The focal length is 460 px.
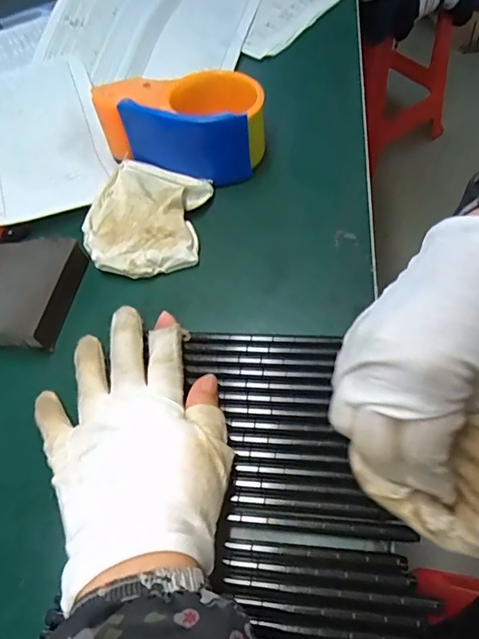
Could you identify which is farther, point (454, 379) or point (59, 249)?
point (59, 249)

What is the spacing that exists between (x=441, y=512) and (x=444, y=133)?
1550mm

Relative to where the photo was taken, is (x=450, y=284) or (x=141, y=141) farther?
(x=141, y=141)

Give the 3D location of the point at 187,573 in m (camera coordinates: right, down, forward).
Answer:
(-0.021, 0.102, 0.184)

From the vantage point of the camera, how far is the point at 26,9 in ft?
6.832

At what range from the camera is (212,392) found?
0.263 m

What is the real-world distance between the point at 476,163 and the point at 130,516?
1.573 metres

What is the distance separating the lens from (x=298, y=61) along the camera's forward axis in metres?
0.469

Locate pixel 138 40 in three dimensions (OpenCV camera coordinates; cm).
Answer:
(-10.5, -29.1, 47.9)

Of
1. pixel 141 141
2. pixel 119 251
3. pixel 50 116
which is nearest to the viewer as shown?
pixel 119 251

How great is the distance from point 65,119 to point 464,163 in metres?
1.370

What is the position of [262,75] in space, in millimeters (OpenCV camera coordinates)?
(23, -243, 458)

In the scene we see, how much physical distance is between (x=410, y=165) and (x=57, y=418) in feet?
4.870

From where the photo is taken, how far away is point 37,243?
0.337 metres

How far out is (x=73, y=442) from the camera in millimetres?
252

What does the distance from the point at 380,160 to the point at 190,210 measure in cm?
132.4

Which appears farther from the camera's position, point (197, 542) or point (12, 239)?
point (12, 239)

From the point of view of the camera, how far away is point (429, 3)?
1.100 m

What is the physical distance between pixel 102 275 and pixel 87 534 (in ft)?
0.617

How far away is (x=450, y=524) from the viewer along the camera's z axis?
20.4cm

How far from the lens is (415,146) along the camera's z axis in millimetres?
1482

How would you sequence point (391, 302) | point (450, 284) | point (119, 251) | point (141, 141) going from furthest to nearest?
point (141, 141)
point (119, 251)
point (391, 302)
point (450, 284)

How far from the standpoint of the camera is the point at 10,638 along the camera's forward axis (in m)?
0.229
